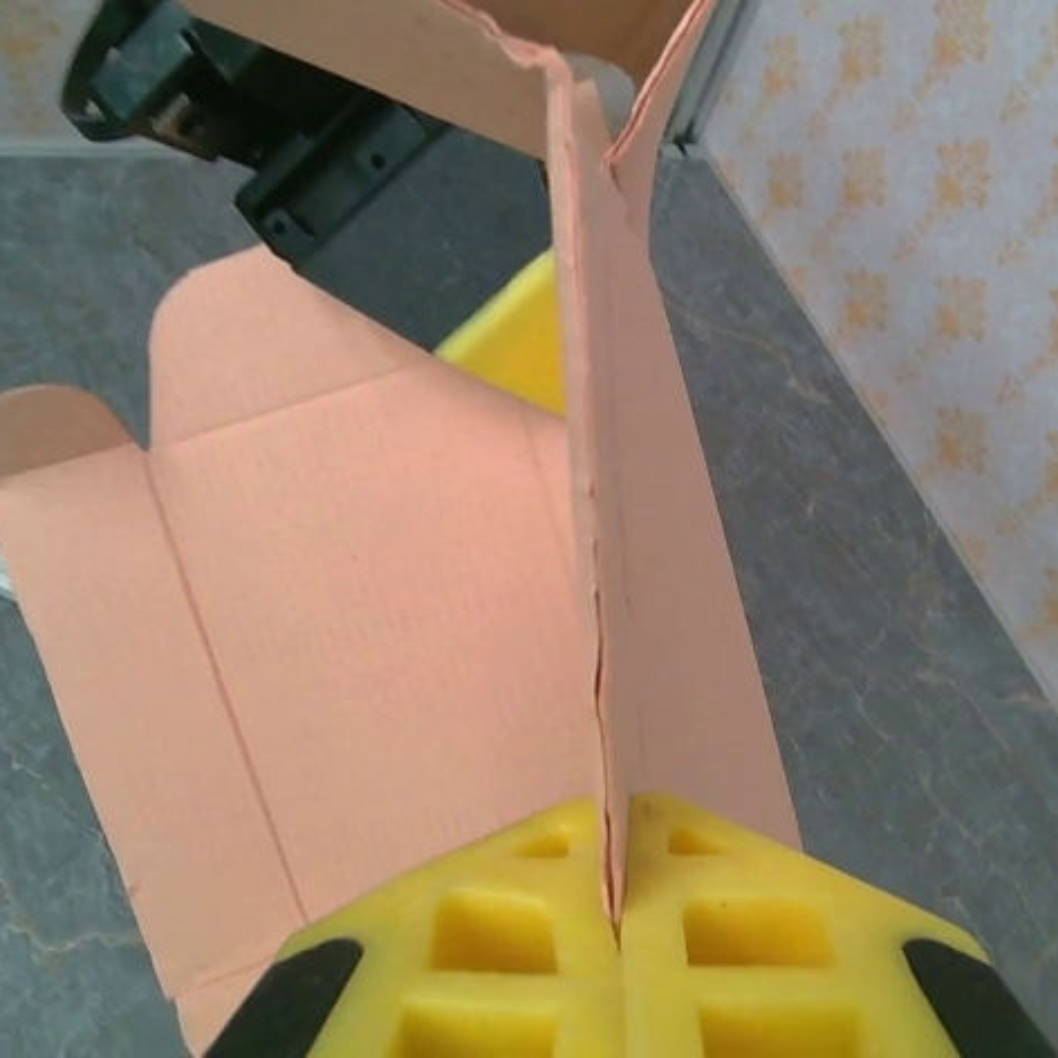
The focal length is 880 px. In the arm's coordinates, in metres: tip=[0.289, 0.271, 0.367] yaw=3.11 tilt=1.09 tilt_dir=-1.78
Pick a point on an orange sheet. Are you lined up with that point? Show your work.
Orange sheet: pixel (386, 610)
Going straight down, the gripper lands at: (364, 1051)
Offset right in the image: about -0.027 m (measured parallel to the ground, though from here the point appears right of the landing spot)
Offset up in the image: about 0.070 m
Image right, in the arm's axes = (cos(yaw), sin(yaw)) = (cos(3.11), sin(3.11)) = (-1.000, 0.032)
Image up, in the arm's axes = (-sin(yaw), cos(yaw)) = (-0.032, -1.000)
Move = offset right * image right + offset up * image up = -0.027 * (-1.000, 0.032) + 0.070 * (-0.032, -1.000) = (0.025, -0.071) m
Goal = tip + move = (0.289, 0.271) + (0.025, -0.071) = (0.314, 0.200) m
Distance to move = sqrt(0.025^2 + (-0.071)^2) = 0.075 m
Lined up (within 0.02 m)? 0.075 >= 0.02, so no
